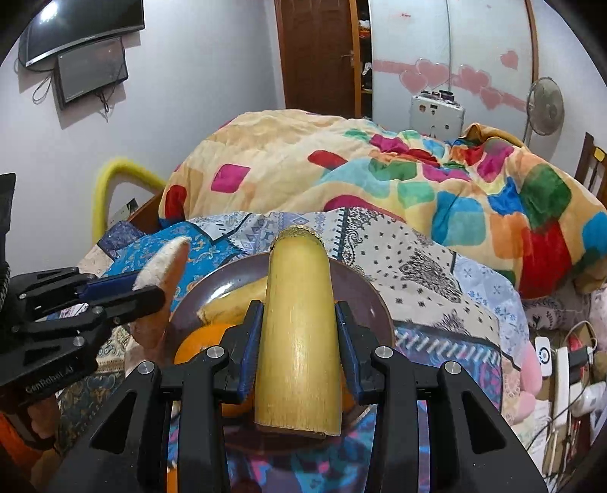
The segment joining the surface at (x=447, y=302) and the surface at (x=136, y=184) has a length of 1.456 meters.
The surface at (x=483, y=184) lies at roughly 0.498 meters from the camera.
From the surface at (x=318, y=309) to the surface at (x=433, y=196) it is 0.401 meters.
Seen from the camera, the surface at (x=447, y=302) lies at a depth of 0.189 meters.
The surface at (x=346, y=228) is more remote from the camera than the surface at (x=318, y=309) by 0.234 meters.
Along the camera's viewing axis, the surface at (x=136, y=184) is 1.082 meters out.
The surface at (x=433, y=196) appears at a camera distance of 0.385 meters.
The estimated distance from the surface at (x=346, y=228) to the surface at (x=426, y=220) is 0.166 meters.
